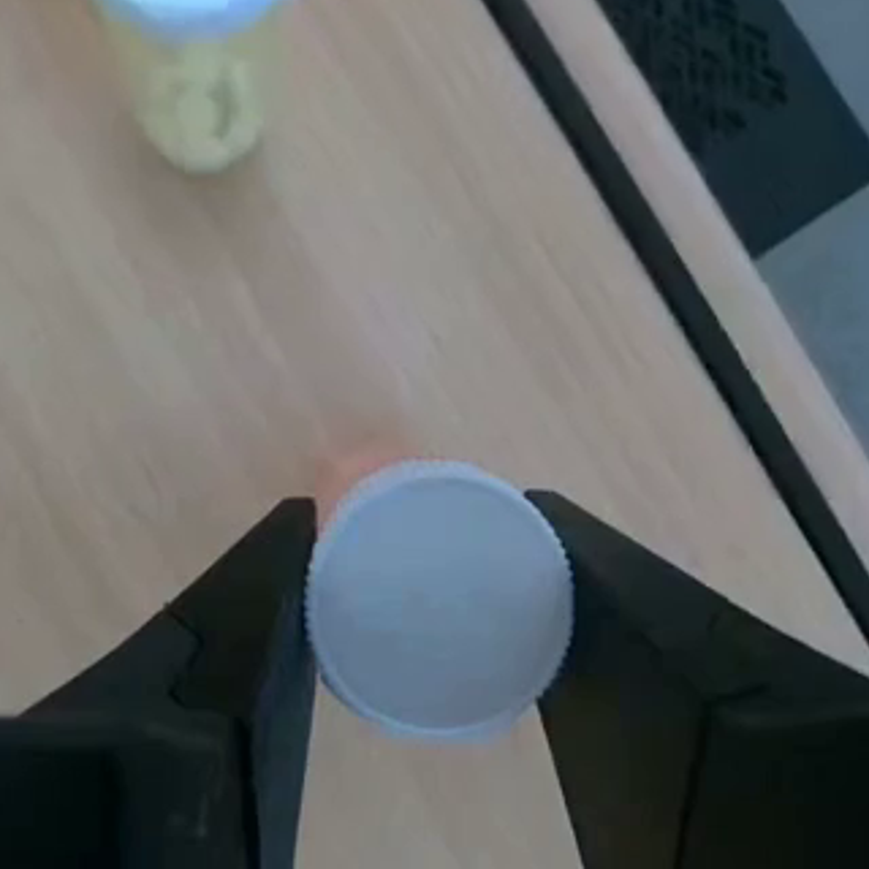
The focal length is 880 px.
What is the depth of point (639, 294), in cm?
16.4
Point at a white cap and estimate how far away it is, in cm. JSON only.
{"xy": [438, 606], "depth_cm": 8.5}
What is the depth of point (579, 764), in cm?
8.5
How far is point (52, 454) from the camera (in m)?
0.151
